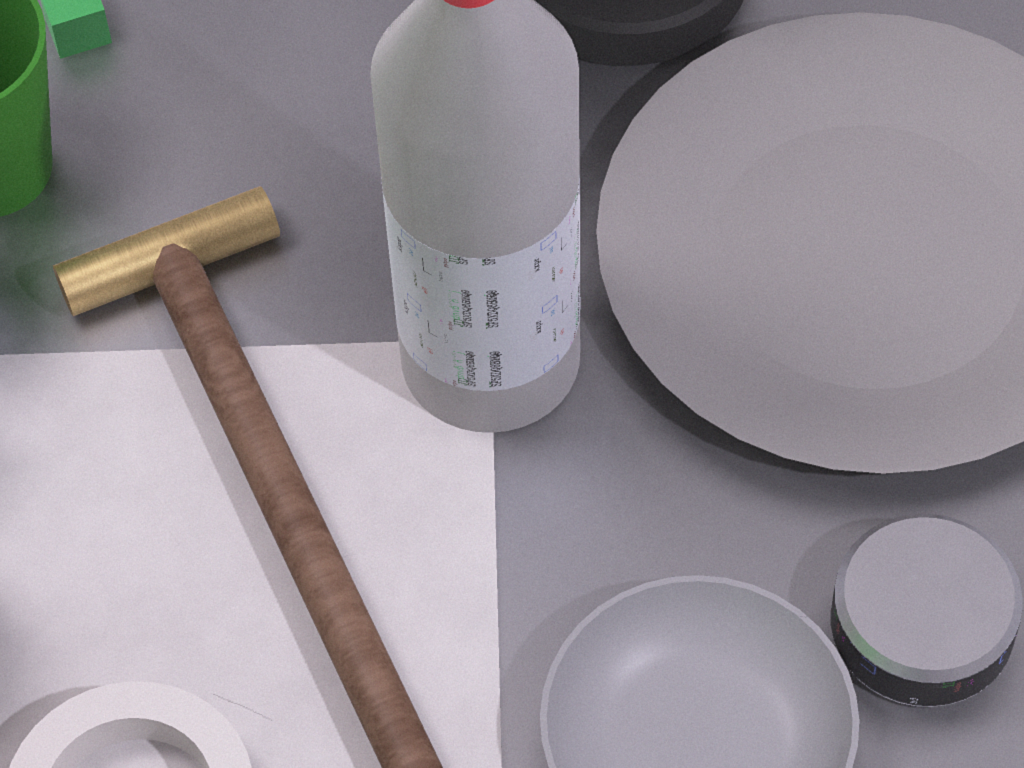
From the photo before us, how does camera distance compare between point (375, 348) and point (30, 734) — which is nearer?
point (30, 734)

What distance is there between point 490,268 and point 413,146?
0.289ft

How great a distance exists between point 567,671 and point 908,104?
368mm

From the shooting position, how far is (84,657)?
4.518ft

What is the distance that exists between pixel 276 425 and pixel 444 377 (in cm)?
8.5

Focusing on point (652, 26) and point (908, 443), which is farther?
point (652, 26)

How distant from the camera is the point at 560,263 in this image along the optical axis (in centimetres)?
133.5

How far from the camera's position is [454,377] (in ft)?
4.569

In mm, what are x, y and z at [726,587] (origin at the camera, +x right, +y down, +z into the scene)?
(98, 93, 1359)

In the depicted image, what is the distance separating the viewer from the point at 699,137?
1503mm

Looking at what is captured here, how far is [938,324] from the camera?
145.4cm

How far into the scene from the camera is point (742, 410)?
141.6cm

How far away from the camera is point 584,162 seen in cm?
151.2

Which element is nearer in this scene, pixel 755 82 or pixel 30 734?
pixel 30 734

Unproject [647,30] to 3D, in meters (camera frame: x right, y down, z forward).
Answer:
(0.069, -0.180, 1.514)

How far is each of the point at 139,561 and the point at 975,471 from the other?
0.399 m

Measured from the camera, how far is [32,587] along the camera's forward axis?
1396 mm
